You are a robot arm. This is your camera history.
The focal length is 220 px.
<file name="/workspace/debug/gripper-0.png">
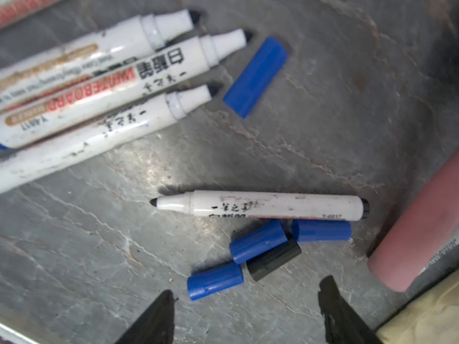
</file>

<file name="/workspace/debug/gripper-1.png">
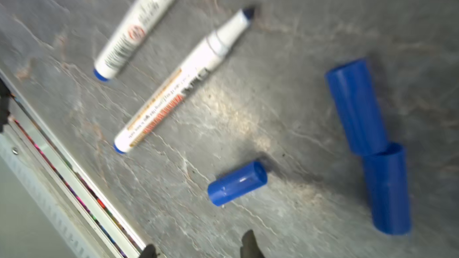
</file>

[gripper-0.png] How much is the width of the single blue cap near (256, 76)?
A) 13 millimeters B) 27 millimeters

A) 13 millimeters

